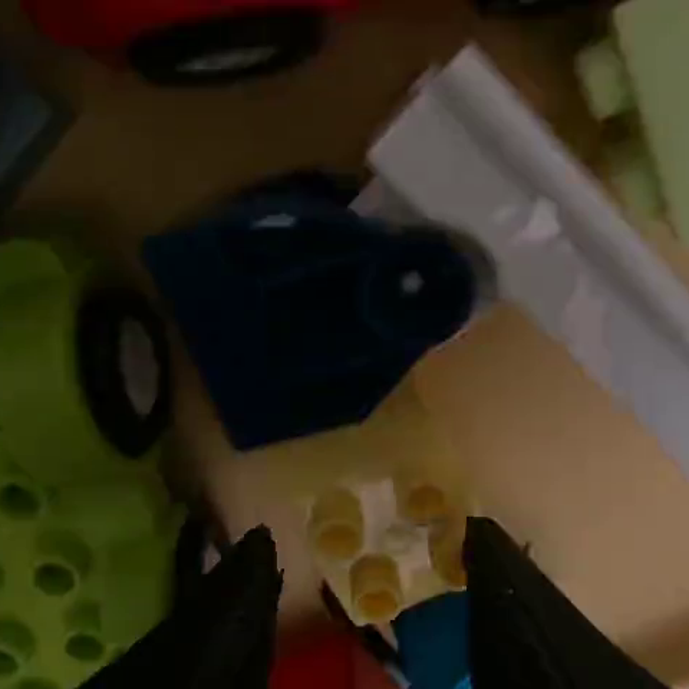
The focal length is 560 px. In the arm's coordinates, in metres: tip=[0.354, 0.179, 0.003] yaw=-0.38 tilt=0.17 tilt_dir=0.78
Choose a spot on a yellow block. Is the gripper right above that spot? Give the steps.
Yellow block: at (402, 543)
Where the gripper would land: (371, 535)
Offset right in the picture ≈ 0.005 m
Offset up in the picture ≈ -0.002 m
Picture right, in the arm's axes = (cos(yaw), sin(yaw)) = (cos(-0.38), sin(-0.38)) = (0.929, -0.371)
Picture up, in the arm's axes = (-sin(yaw), cos(yaw)) = (0.371, 0.929)
Move = offset right × picture right + offset up × picture up = 0.005 × (0.929, -0.371) + (-0.002) × (0.371, 0.929) = (0.004, -0.004) m
Target = tip + move = (0.354, 0.179) + (0.004, -0.004) = (0.358, 0.175) m
Length of the move = √(0.004² + (-0.004)²) = 0.006 m
Lined up (within 0.02 m)? 0.006 < 0.02, so yes
